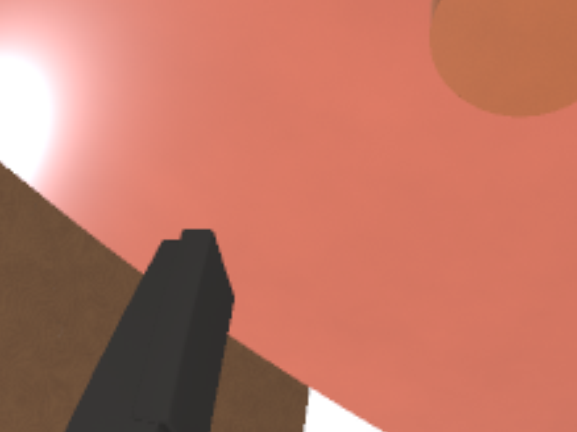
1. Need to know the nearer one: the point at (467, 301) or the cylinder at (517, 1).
cylinder at (517, 1)
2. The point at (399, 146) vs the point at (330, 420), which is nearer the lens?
point at (399, 146)
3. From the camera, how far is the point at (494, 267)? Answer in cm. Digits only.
26.4
